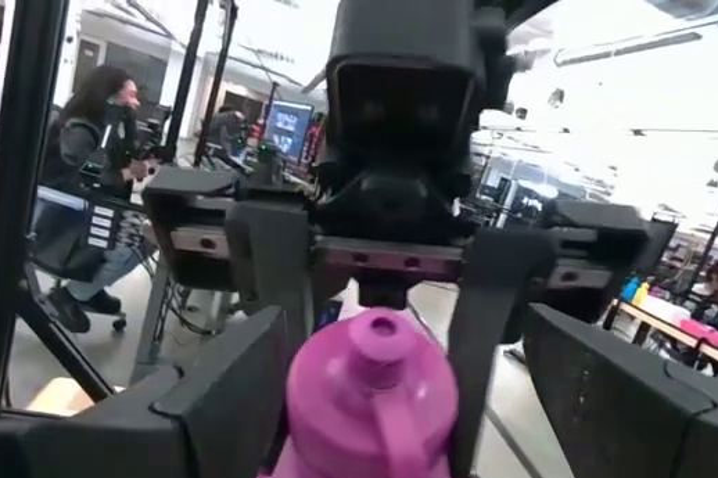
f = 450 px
Q1. Measure the gap from the fingertips to the cap seen at (373, 363). A rough figure will do. Don't use digits.
A1. Thirteen millimetres.

